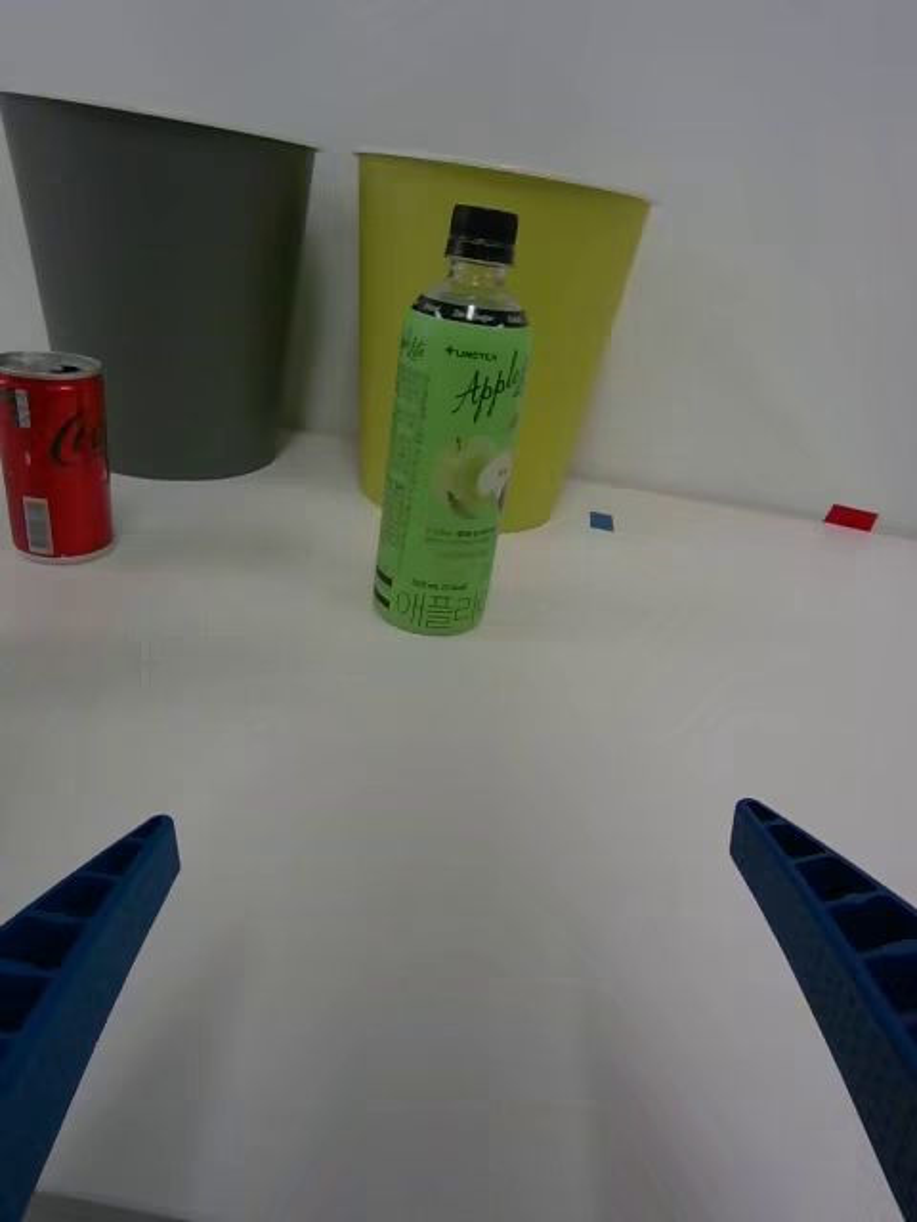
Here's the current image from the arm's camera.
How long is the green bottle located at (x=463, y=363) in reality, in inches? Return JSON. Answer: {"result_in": 8.1}
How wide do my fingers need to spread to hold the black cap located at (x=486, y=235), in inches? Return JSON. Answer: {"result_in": 1.1}
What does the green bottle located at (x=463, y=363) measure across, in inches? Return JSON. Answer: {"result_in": 2.3}
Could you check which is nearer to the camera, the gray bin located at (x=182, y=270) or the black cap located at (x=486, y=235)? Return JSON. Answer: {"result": "black cap"}
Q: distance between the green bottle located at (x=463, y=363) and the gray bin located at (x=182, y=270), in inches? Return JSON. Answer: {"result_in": 10.1}
